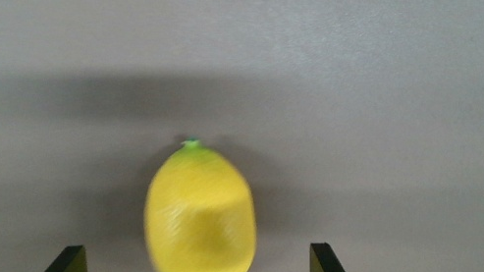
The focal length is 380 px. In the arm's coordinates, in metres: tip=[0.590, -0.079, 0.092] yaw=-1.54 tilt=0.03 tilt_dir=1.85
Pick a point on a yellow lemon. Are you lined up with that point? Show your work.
Yellow lemon: at (199, 220)
Where the gripper would land: (206, 210)
Error right in the image: about -0.004 m
Error up in the image: about -0.005 m
Image right, in the arm's axes = (cos(yaw), sin(yaw)) = (cos(-1.54), sin(-1.54)) = (0.031, -1.000)
Image up, in the arm's axes = (-sin(yaw), cos(yaw)) = (1.000, 0.031)
Move = error right * image right + error up * image up = -0.004 * (0.031, -1.000) + (-0.005) * (1.000, 0.031) = (-0.005, 0.004) m
Target = tip + move = (0.590, -0.079) + (-0.005, 0.004) = (0.585, -0.075) m
Distance to move = sqrt((-0.005)^2 + 0.004^2) = 0.006 m
Lined up (within 0.02 m)? 0.006 < 0.02, so yes
